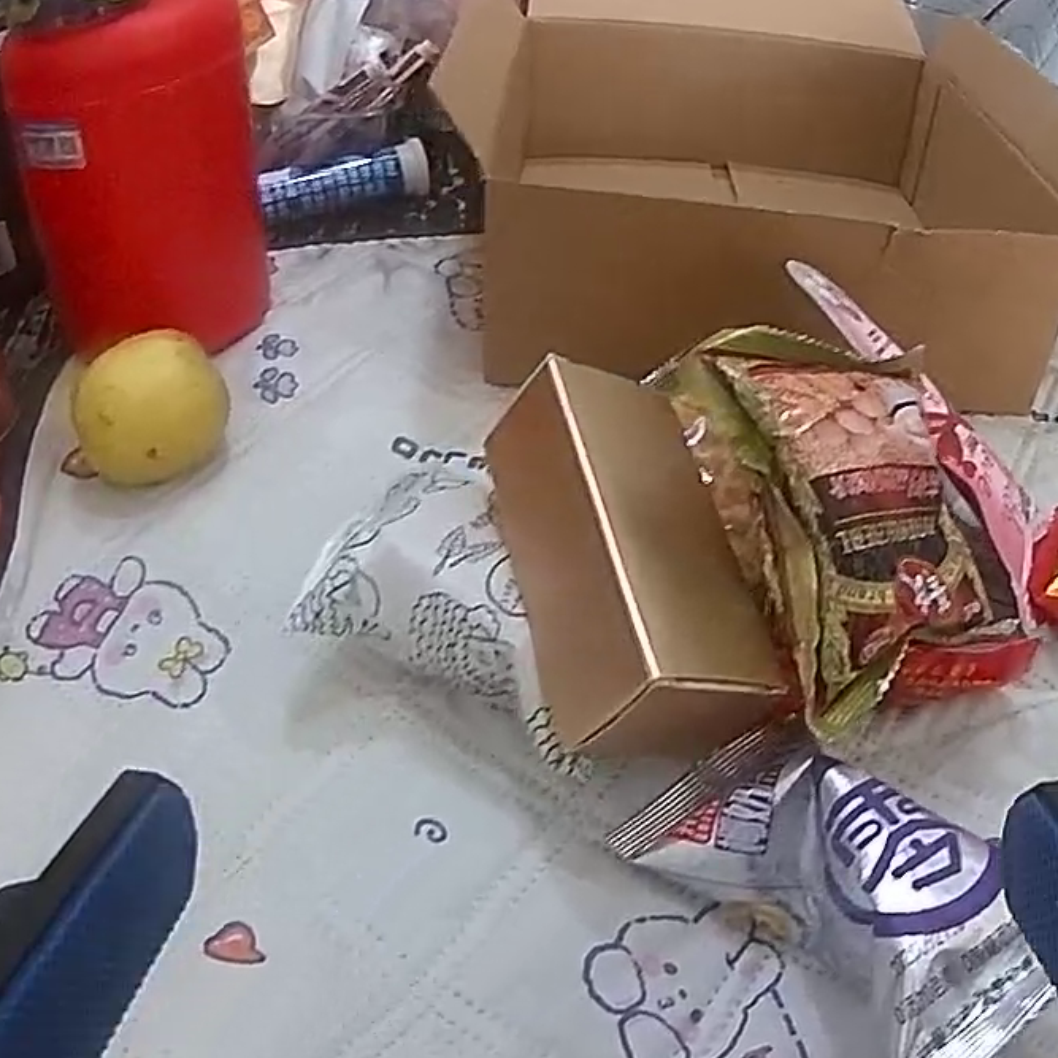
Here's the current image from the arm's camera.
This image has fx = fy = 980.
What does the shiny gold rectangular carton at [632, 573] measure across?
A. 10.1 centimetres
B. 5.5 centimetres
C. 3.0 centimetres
B.
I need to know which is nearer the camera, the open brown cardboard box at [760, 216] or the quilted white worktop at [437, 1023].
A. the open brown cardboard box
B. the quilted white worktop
B.
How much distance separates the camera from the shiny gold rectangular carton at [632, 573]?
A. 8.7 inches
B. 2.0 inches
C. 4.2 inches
A.
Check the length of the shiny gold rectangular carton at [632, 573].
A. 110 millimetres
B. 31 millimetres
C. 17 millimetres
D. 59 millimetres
A.
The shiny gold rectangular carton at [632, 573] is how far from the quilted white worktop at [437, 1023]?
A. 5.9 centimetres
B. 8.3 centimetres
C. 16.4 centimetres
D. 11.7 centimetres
D.
